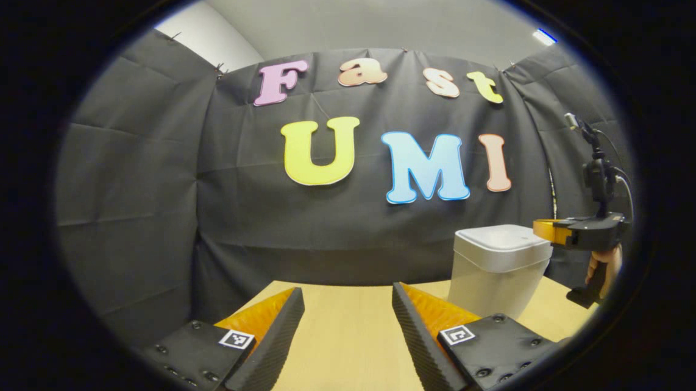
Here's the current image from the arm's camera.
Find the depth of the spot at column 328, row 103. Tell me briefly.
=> I'd say 76.7 cm.
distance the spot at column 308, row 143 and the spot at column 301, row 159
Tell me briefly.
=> roughly 8.3 cm
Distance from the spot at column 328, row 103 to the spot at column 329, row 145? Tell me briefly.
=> Close to 23.5 cm.
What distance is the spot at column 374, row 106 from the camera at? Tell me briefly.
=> Approximately 75.0 cm.
